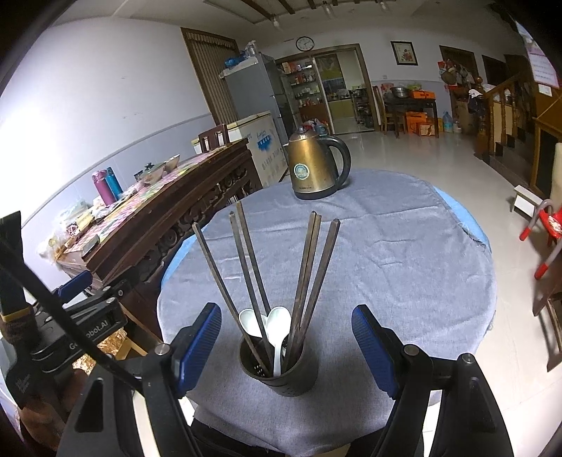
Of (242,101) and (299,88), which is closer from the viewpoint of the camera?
(242,101)

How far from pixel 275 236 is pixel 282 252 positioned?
0.244ft

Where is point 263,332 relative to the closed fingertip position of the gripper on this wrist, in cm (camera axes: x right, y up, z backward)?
(-2.6, -6.1, -10.7)

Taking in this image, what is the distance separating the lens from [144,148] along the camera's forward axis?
1.40m

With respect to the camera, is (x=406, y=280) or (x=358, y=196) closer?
(x=406, y=280)

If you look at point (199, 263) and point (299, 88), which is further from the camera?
point (299, 88)

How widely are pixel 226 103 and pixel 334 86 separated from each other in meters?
2.71

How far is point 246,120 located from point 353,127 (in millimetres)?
3447

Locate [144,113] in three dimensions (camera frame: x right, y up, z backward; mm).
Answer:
(-1244, 1196, -1335)

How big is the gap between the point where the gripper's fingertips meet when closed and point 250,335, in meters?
0.14

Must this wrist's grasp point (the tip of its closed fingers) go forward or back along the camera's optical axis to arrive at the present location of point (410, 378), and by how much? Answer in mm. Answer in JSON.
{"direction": "back", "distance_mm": 66}

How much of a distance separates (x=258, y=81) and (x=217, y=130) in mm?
1652

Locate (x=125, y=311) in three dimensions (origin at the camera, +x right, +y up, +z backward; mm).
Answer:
(-454, -181, -472)

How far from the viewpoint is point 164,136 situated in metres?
1.60

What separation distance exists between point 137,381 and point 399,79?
5.07 m

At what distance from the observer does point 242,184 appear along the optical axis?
1.05m

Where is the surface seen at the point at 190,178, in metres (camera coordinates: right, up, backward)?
(-0.344, 0.255, -0.706)

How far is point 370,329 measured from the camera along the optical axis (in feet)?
0.33

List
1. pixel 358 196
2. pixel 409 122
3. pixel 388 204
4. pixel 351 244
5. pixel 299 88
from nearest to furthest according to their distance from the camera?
1. pixel 351 244
2. pixel 388 204
3. pixel 358 196
4. pixel 409 122
5. pixel 299 88

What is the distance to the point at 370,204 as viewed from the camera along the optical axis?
0.57m

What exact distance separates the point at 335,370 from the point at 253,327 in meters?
0.14

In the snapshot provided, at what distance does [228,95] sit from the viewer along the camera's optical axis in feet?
8.19

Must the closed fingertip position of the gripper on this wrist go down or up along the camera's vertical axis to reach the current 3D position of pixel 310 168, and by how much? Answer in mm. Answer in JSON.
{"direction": "up", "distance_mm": 275}

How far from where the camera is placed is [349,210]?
57.1cm

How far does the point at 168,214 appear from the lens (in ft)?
2.02

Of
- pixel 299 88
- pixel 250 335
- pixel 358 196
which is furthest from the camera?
pixel 299 88

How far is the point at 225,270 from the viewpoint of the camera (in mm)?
515
